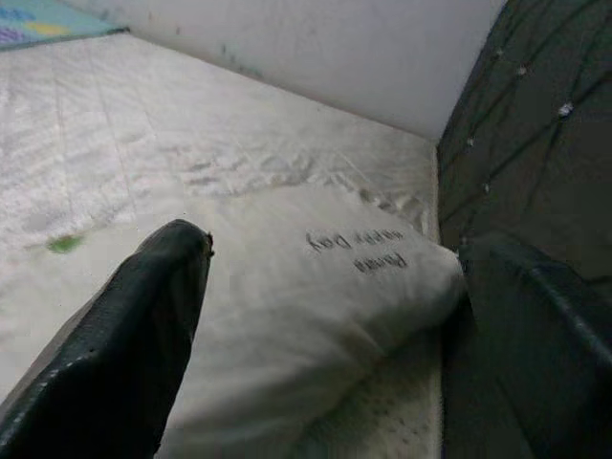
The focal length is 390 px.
<question>Could you estimate how far the spot at (x=568, y=26) is from the camera in m? Round it. Number only.</question>
<answer>0.56</answer>
<question>What depth does the camera see the spot at (x=124, y=121) at in m? Round it. Number only.</question>
<answer>0.88</answer>
<question>So which is further, the spot at (x=498, y=137) or the spot at (x=403, y=168)?</question>
<answer>spot at (x=403, y=168)</answer>
<question>Give the depth of the spot at (x=282, y=112) relative to the camera. [m] Round it. Number only.</question>
<answer>1.15</answer>
